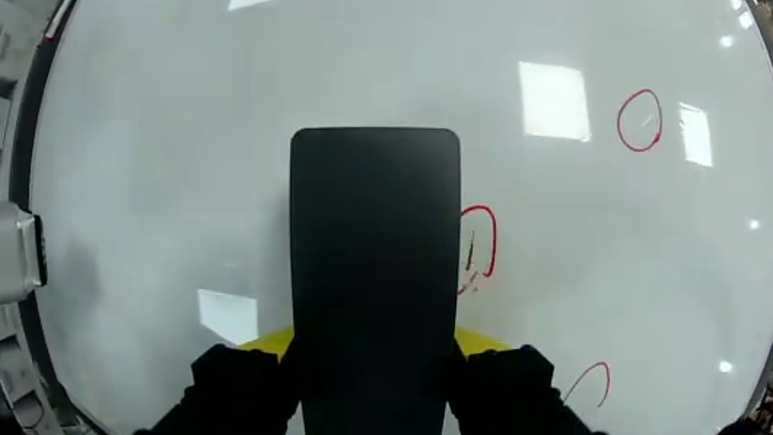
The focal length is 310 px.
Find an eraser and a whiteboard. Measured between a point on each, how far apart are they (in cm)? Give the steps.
Eraser: at (374, 286), depth: about 8.5 cm
Whiteboard: at (245, 82), depth: about 13.9 cm
Gap across the image: about 10.9 cm
Depth gap = 13.9 - 8.5 = 5.4 cm
Total distance = sqrt(gap across the image^2 + depth gap^2) = sqrt(10.9^2 + 5.4^2) = 12.2 cm
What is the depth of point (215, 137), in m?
0.142
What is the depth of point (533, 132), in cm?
12.1
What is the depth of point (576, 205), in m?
0.118
